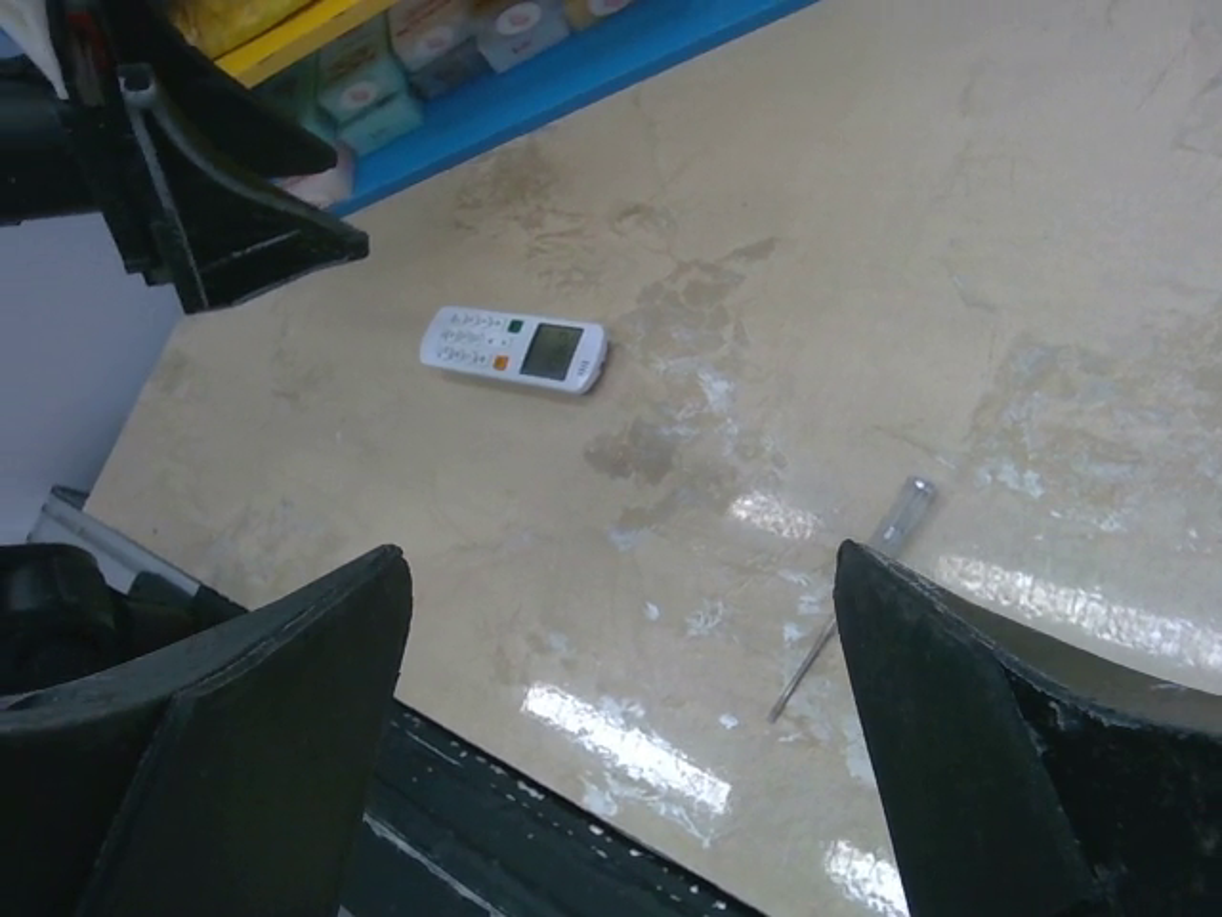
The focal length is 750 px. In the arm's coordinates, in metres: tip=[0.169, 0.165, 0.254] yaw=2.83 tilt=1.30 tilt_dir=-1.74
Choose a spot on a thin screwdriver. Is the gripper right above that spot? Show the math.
Thin screwdriver: at (919, 491)
Where the gripper would land: (856, 684)
Error right in the image ≈ 0.040 m
Error up in the image ≈ 0.088 m
Image right, in the arm's axes = (cos(yaw), sin(yaw)) = (cos(2.83), sin(2.83)) = (-0.952, 0.307)
Image up, in the arm's axes = (-sin(yaw), cos(yaw)) = (-0.307, -0.952)
Move = error right × image right + error up × image up = 0.040 × (-0.952, 0.307) + 0.088 × (-0.307, -0.952) = (-0.065, -0.071) m
New position = tip + move = (0.169, 0.165) + (-0.065, -0.071) = (0.104, 0.094) m
Length of the move = √((-0.065)² + (-0.071)²) = 0.096 m
Lined up (within 0.02 m)? 0.096 ≥ 0.02, so no
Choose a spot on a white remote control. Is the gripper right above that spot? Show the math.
White remote control: at (558, 354)
Where the gripper would land: (856, 684)
Error right in the image ≈ -0.153 m
Error up in the image ≈ 0.202 m
Image right, in the arm's axes = (cos(yaw), sin(yaw)) = (cos(2.83), sin(2.83)) = (-0.952, 0.307)
Image up, in the arm's axes = (-sin(yaw), cos(yaw)) = (-0.307, -0.952)
Move = error right × image right + error up × image up = -0.153 × (-0.952, 0.307) + 0.202 × (-0.307, -0.952) = (0.084, -0.239) m
New position = tip + move = (0.169, 0.165) + (0.084, -0.239) = (0.253, -0.074) m
Length of the move = √(0.084² + (-0.239)²) = 0.253 m
Lined up (within 0.02 m)? 0.253 ≥ 0.02, so no
